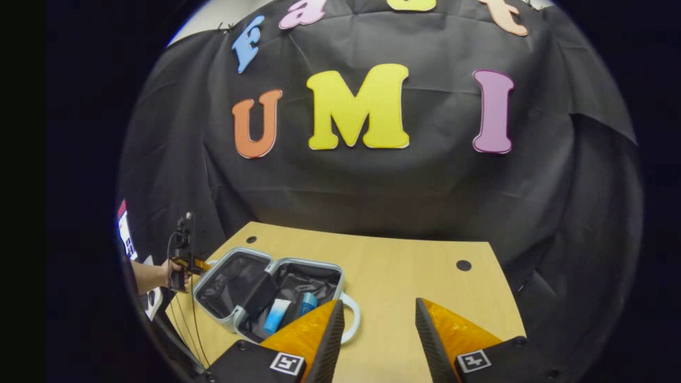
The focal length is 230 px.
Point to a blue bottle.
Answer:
(308, 303)

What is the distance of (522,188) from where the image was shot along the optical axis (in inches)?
26.27

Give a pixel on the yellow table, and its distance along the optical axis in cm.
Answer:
[413, 279], 60.5 cm

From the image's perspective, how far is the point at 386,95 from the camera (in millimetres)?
726

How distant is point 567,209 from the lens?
0.62 metres

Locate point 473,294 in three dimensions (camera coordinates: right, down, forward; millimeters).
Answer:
(370, 320, 498)

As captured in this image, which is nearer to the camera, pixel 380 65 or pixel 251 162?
pixel 380 65

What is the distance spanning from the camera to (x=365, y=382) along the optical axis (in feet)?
0.95

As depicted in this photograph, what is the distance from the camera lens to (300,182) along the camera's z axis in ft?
3.06

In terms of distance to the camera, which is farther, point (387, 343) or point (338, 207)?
point (338, 207)

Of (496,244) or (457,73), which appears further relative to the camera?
(496,244)

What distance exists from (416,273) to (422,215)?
0.28 m

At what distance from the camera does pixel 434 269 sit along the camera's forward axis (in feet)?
2.09

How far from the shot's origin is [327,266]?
60.6cm

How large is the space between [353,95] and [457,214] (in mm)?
635

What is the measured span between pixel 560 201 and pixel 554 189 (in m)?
0.09

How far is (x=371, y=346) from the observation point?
1.272 ft

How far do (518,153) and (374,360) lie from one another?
873mm

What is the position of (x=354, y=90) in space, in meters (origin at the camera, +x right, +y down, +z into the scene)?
(0.037, -0.419, 0.754)

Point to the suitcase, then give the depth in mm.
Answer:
(268, 291), 532 mm
